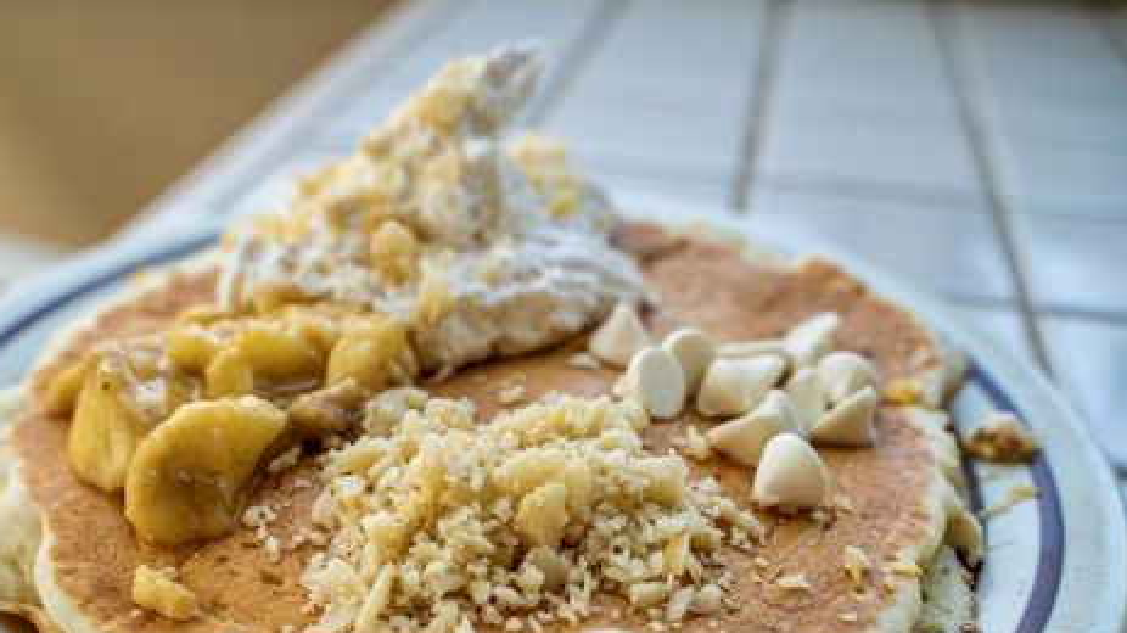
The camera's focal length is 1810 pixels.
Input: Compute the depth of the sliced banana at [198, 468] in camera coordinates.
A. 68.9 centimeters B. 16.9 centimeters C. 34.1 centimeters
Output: C
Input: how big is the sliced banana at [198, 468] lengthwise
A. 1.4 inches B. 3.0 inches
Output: A
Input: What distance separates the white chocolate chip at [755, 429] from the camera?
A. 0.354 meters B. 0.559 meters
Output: A
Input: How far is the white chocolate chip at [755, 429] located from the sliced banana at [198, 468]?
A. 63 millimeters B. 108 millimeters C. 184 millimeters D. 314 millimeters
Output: B
